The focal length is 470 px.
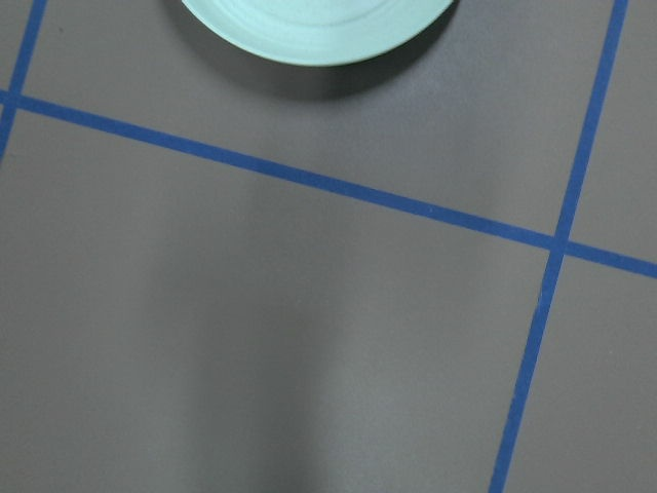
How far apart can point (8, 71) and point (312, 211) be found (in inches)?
9.55

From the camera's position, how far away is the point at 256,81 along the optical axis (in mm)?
340

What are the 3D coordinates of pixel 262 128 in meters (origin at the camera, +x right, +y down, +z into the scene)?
(-0.048, -0.083, 0.339)

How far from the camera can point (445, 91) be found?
1.110ft

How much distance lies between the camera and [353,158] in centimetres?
33.9

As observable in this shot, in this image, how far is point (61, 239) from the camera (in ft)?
1.12

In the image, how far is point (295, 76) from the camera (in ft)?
1.11

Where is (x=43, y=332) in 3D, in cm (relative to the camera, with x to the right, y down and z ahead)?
(-20.5, 6.3, 34.0)

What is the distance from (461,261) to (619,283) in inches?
4.47

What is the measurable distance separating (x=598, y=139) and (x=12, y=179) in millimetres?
422

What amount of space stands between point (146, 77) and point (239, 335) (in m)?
0.20

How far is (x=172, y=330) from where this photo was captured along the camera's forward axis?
1.113 ft

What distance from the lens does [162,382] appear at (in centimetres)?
33.9

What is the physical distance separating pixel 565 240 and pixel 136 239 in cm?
30.6

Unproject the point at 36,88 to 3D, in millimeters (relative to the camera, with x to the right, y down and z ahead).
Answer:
(-211, -113, 341)

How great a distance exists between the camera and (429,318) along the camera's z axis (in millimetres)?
338

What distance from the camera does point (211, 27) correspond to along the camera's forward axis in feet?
1.02

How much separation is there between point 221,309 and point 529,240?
0.738 feet
